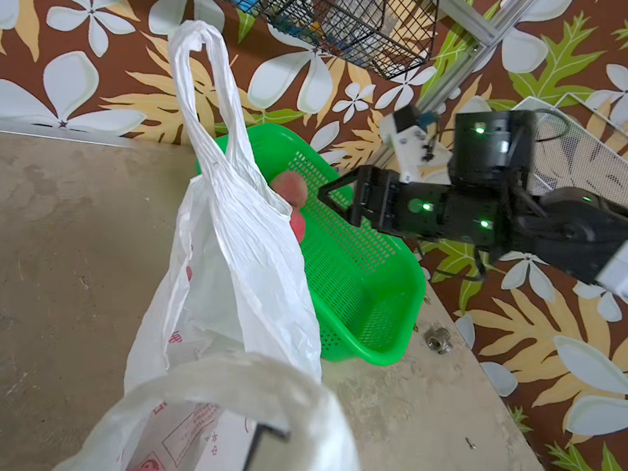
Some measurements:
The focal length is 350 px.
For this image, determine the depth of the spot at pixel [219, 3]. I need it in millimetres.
It's about 471 millimetres away.
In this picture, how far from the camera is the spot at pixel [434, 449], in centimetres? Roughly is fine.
It's roughly 55 centimetres from the lens.
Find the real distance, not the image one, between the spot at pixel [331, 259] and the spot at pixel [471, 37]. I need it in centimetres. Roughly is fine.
54 centimetres
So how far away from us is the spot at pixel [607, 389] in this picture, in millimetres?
Somewhere near 673 millimetres.
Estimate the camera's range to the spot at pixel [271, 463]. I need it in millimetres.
74 millimetres or so.
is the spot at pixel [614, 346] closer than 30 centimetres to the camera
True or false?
False
